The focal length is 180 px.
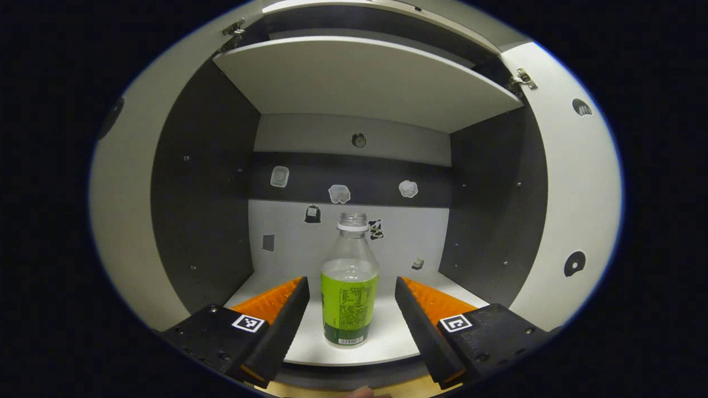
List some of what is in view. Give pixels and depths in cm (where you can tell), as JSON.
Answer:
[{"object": "back wall", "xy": [339, 193], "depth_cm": 36.7}, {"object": "clear bottle", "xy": [349, 302]}]

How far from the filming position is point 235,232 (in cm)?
27.9

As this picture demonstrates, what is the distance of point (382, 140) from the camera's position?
15.19 inches

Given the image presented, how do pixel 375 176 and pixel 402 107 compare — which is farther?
pixel 375 176

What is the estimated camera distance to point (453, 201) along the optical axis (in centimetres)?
40.1

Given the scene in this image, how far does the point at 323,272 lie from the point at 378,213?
24.4 cm

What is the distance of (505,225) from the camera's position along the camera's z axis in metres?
0.229

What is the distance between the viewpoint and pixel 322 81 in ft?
0.759

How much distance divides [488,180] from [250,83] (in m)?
0.484

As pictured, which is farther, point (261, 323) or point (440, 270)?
point (440, 270)

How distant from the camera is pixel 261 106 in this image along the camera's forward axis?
0.301 meters

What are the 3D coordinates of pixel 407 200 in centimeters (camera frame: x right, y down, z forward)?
(12.0, 0.5, 39.2)

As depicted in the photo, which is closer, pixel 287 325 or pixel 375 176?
pixel 287 325

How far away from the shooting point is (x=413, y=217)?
1.297ft

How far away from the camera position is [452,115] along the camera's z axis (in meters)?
0.302

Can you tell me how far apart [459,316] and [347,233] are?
12.2 cm

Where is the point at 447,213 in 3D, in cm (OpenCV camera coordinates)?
(23.8, 4.1, 41.2)

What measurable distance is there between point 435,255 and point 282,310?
0.419m
